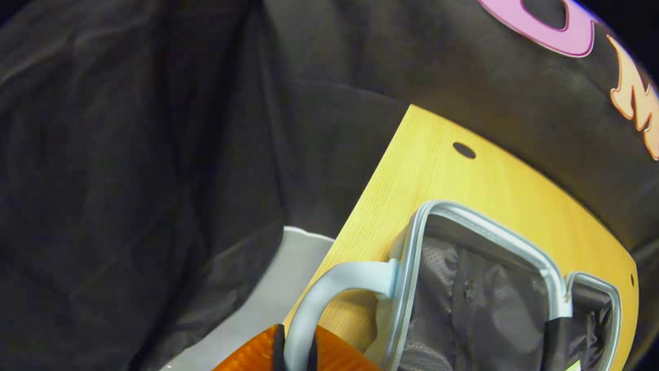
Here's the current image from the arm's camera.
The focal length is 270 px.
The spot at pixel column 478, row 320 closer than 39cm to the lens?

yes

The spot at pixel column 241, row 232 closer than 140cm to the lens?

yes

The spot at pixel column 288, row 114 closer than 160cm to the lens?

yes

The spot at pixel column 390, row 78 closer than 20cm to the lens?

no

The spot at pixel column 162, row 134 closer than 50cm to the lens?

yes

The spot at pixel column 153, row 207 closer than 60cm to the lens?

yes

